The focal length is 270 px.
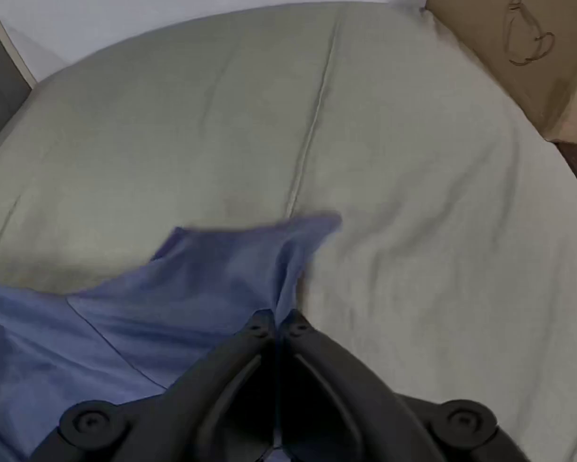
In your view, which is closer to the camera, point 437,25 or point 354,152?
point 354,152

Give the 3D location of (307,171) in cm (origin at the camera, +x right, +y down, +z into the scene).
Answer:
(2.0, -6.2, 27.6)

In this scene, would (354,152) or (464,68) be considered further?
(464,68)

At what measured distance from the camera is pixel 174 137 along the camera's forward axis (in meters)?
0.33

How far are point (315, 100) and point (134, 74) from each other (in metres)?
0.42

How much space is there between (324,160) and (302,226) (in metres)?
0.09

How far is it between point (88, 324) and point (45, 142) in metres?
0.47

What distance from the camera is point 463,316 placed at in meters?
0.20

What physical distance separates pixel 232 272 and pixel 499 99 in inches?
19.01

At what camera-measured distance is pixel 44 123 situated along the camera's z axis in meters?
0.43

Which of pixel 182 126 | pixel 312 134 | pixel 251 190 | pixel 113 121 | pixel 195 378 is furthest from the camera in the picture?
pixel 113 121

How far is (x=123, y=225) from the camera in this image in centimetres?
26.8

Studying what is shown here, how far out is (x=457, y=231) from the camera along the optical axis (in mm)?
230

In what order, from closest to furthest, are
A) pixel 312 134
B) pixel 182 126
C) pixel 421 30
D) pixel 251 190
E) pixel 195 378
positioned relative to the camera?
1. pixel 195 378
2. pixel 251 190
3. pixel 312 134
4. pixel 182 126
5. pixel 421 30

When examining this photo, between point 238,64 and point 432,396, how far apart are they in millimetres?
520

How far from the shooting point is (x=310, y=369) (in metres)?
0.07

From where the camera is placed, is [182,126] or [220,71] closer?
[182,126]

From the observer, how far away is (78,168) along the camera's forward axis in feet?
1.06

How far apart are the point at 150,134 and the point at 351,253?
0.32 metres

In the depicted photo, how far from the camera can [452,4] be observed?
16.52 inches

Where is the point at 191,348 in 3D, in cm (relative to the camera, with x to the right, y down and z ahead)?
(-7.3, 9.2, 18.7)

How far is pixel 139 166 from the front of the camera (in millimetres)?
308

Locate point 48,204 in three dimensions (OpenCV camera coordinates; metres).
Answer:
(-0.367, -0.030, 0.299)
